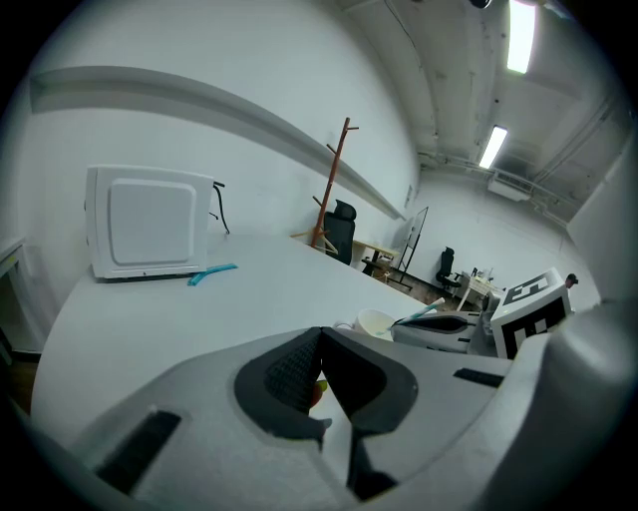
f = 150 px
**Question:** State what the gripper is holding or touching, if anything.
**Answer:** Nothing clearly visible

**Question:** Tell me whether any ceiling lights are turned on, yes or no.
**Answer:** Yes, they are on.

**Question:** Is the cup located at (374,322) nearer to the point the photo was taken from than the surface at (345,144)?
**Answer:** yes

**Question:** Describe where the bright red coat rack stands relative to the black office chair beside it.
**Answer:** The coat rack is brown rather than bright red, and it stands just left of the black office chair.

